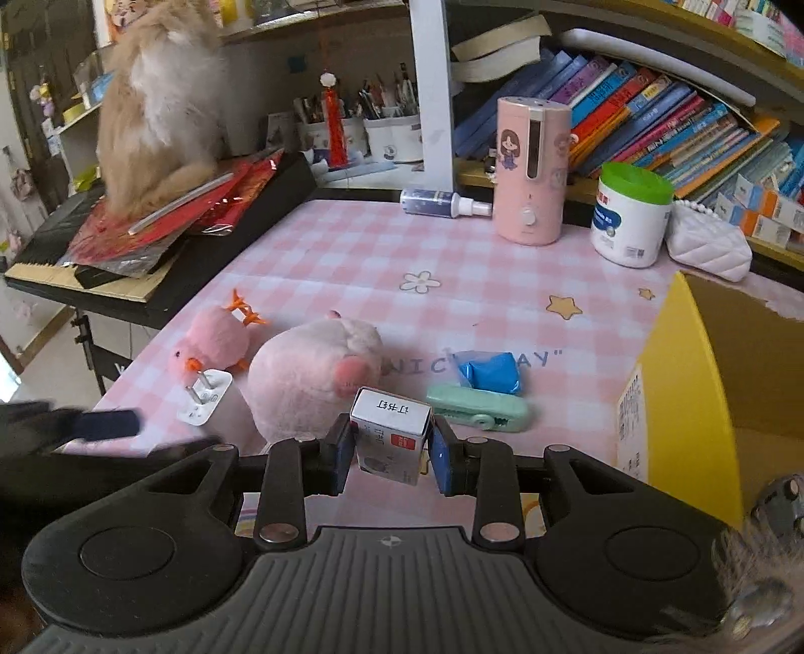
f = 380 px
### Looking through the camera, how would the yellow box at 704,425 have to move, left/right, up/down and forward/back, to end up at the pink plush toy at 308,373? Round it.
left 0.17 m / up 0.02 m / forward 0.09 m

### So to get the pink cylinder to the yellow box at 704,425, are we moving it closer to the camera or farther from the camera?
closer

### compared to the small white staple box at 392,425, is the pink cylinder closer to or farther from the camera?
farther

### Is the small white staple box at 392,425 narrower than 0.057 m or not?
yes

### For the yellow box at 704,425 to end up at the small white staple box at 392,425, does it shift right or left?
left

